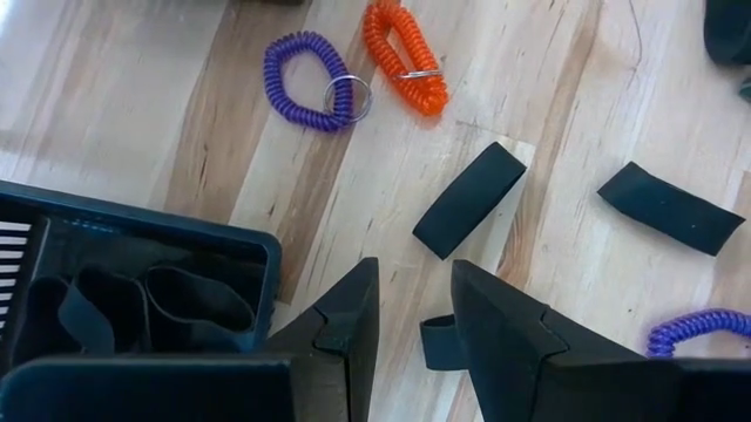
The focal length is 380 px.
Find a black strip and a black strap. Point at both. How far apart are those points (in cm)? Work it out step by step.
Black strip: at (655, 203), depth ≈ 16.2 cm
Black strap: at (441, 347), depth ≈ 16.5 cm
Offset in the image plane ≈ 11.1 cm
Depth offset = 16.5 - 16.2 = 0.3 cm
Distance = √(offset in the image plane² + depth offset²) = √(11.1² + 0.3²) = 11.1 cm
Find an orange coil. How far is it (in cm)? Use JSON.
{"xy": [424, 93], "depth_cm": 17.8}
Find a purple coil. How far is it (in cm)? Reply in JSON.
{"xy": [298, 42], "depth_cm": 19.0}
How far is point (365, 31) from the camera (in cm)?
19.0
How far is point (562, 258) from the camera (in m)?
0.178
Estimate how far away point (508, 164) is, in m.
0.175
